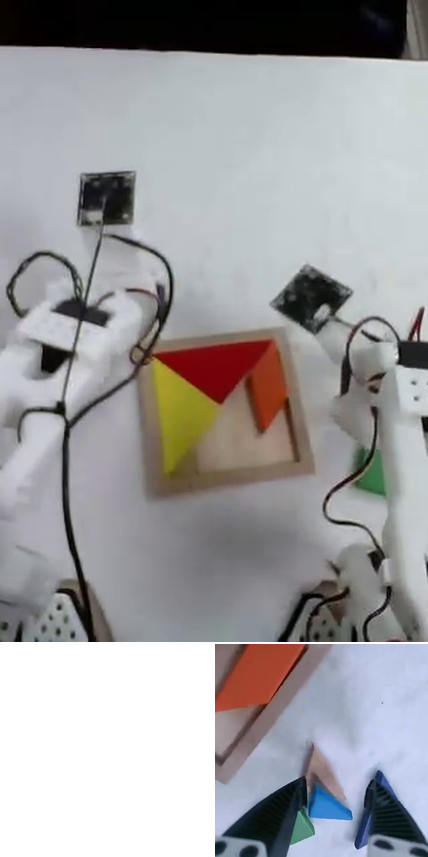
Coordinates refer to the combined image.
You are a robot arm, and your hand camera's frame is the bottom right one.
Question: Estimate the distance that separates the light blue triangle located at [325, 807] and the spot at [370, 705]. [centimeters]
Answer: About 7.6cm.

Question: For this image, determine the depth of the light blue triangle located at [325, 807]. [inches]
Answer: About 5.6in.

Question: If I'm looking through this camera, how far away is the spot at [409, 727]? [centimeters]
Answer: About 14.4cm.

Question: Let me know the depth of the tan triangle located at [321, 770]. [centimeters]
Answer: About 14.2cm.

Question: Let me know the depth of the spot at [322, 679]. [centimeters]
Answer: About 12.5cm.

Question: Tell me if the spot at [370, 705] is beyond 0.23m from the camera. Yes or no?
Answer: No.

